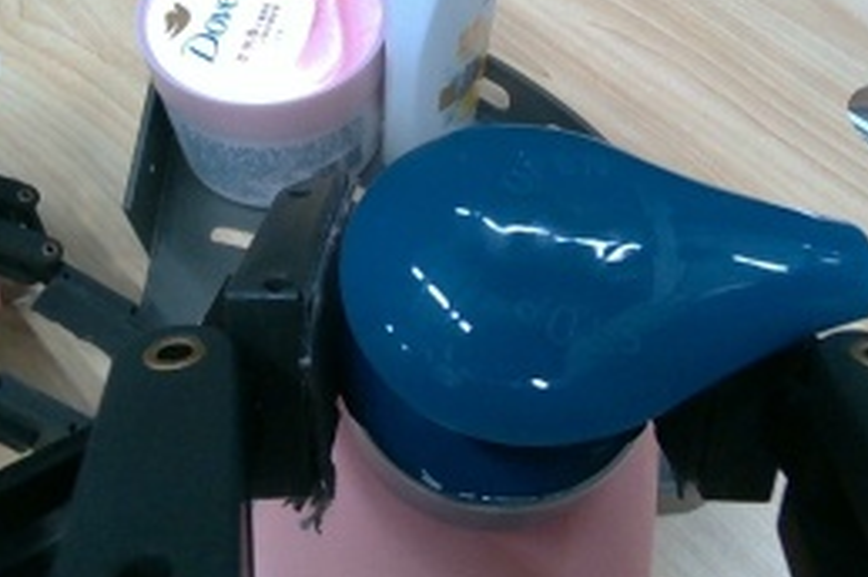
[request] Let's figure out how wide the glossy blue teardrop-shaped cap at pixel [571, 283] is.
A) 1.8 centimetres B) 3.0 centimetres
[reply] B) 3.0 centimetres
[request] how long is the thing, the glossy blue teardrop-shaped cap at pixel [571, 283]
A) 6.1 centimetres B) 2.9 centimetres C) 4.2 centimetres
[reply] C) 4.2 centimetres
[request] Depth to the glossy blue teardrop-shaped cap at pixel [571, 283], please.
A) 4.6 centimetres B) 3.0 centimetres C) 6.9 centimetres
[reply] C) 6.9 centimetres
